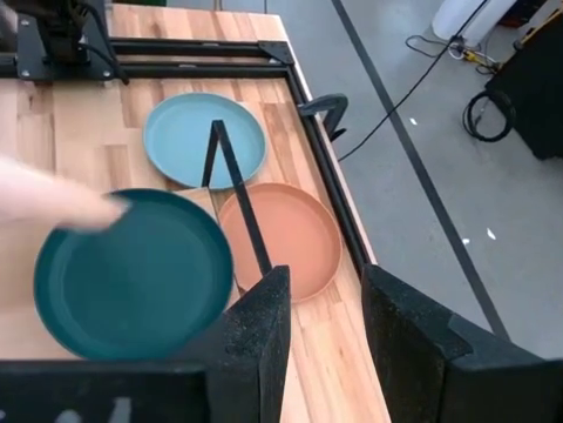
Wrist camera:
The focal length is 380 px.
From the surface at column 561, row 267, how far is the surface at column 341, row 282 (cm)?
about 184.9 centimetres
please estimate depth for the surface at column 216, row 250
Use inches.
about 17.2 inches
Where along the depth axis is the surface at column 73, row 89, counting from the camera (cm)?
about 60.2 centimetres
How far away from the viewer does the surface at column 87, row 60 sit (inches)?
about 23.9 inches
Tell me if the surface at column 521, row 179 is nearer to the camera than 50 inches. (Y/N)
N
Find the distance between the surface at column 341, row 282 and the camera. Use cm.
about 56.3 centimetres
